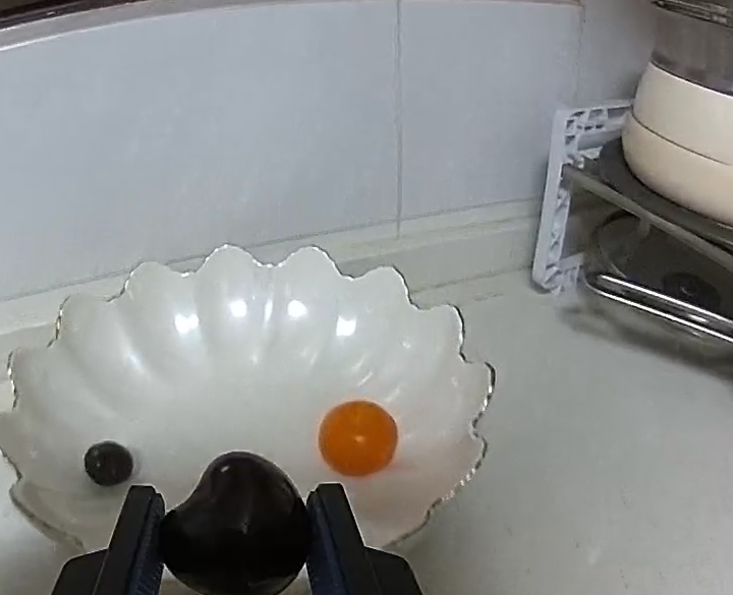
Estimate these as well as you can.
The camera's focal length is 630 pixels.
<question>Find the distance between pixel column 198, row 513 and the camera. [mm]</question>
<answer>The depth is 108 millimetres.</answer>
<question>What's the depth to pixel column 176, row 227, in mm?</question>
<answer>446 millimetres, roughly.</answer>
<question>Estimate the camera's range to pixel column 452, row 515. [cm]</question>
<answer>Pixel column 452, row 515 sits about 34.8 centimetres away.</answer>
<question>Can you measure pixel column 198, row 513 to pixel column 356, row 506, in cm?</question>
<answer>The distance is about 24.2 centimetres.</answer>
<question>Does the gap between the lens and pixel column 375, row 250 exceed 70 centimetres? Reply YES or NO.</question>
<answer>NO.</answer>
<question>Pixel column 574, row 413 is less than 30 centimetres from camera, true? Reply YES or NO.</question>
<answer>NO.</answer>
